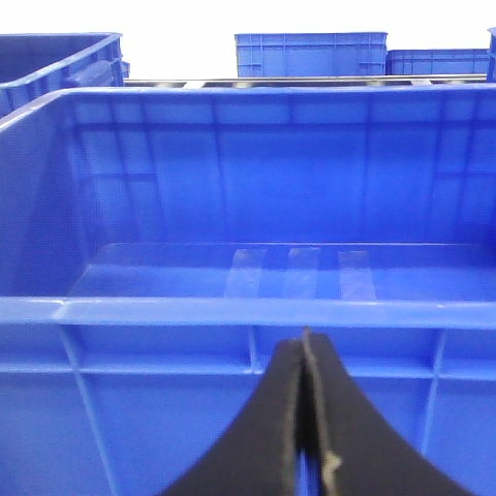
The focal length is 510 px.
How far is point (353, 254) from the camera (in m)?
0.506
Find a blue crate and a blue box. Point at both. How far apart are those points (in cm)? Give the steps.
Blue crate: pixel (304, 54), depth ≈ 145.6 cm
Blue box: pixel (467, 61), depth ≈ 175.9 cm
Offset in the image plane ≈ 57.2 cm
Depth offset = 175.9 - 145.6 = 30.3 cm
Total distance = √(offset in the image plane² + depth offset²) = √(57.2² + 30.3²) = 64.7 cm
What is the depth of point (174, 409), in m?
0.214
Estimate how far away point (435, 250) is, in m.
0.508
